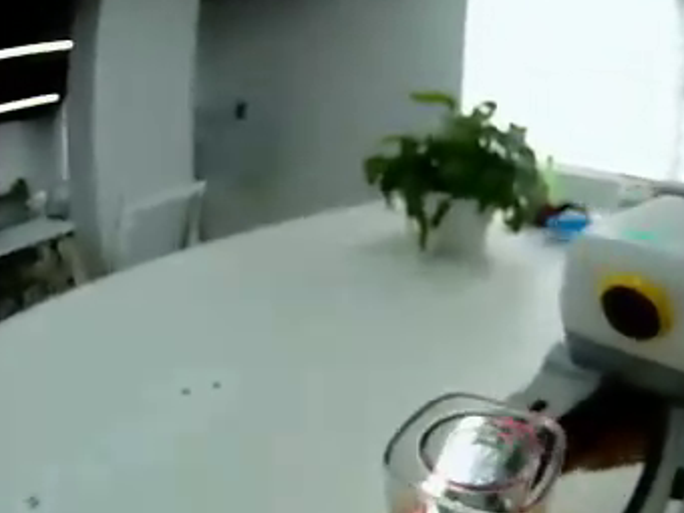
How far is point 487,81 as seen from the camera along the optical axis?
86.31 inches

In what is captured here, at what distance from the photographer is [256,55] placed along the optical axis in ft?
10.174

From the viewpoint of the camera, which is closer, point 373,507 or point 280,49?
point 373,507

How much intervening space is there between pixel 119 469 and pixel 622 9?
2592 mm

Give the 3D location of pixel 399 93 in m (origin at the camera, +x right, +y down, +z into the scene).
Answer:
(0.304, -1.012, 2.508)

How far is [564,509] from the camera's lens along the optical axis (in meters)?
0.229

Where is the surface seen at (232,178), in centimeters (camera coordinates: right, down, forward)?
(-92.8, -66.7, 348.2)

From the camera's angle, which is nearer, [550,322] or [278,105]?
[550,322]

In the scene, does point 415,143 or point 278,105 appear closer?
point 415,143

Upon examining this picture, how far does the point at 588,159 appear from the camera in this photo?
195.7 cm

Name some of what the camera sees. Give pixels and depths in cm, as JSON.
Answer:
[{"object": "round white bench", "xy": [93, 437], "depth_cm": 34.1}]

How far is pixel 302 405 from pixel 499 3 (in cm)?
247.1

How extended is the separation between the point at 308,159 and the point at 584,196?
1.827 meters

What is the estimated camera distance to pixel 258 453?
1.051 feet

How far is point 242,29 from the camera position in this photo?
3153mm

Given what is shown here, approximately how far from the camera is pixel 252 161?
10.868ft

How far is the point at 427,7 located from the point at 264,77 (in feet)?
4.401

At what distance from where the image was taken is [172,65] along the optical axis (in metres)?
2.521
